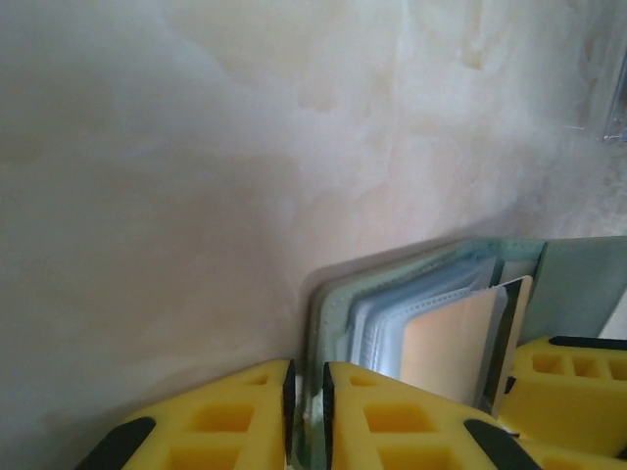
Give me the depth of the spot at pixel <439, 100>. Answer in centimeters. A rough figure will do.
10 centimeters
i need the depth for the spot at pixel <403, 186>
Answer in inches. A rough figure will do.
4 inches
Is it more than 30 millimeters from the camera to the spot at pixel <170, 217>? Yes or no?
yes
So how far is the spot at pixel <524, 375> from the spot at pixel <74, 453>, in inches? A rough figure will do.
6 inches
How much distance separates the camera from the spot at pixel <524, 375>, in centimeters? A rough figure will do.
14 centimeters
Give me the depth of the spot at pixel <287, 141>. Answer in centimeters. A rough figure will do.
7 centimeters
